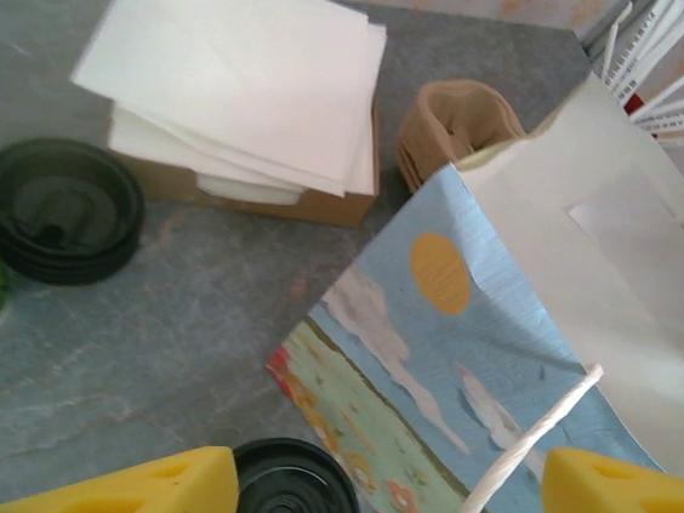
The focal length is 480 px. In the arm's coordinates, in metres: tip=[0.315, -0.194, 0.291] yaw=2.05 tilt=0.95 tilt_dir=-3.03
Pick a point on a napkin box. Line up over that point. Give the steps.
Napkin box: at (165, 182)
Going straight down, the gripper lands at: (246, 487)
Error right in the image ≈ -0.066 m
Error up in the image ≈ 0.215 m
Image right, in the arm's axes = (cos(yaw), sin(yaw)) = (cos(2.05), sin(2.05)) = (-0.461, 0.887)
Image up, in the arm's axes = (-sin(yaw), cos(yaw)) = (-0.887, -0.461)
Move = error right × image right + error up × image up = -0.066 × (-0.461, 0.887) + 0.215 × (-0.887, -0.461) = (-0.160, -0.158) m
New position = tip + move = (0.315, -0.194) + (-0.160, -0.158) = (0.155, -0.352) m
Length of the move = √((-0.160)² + (-0.158)²) = 0.225 m
Lined up already (within 0.02 m)? 0.225 ≥ 0.02, so no
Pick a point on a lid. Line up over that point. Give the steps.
Lid: at (70, 200)
Going straight down, the gripper lands at: (246, 487)
Error right in the image ≈ -0.120 m
Error up in the image ≈ 0.179 m
Image right, in the arm's axes = (cos(yaw), sin(yaw)) = (cos(2.05), sin(2.05)) = (-0.461, 0.887)
Image up, in the arm's axes = (-sin(yaw), cos(yaw)) = (-0.887, -0.461)
Move = error right × image right + error up × image up = -0.120 × (-0.461, 0.887) + 0.179 × (-0.887, -0.461) = (-0.103, -0.189) m
New position = tip + move = (0.315, -0.194) + (-0.103, -0.189) = (0.212, -0.383) m
Length of the move = √((-0.103)² + (-0.189)²) = 0.215 m
Lined up already (within 0.02 m)? 0.215 ≥ 0.02, so no
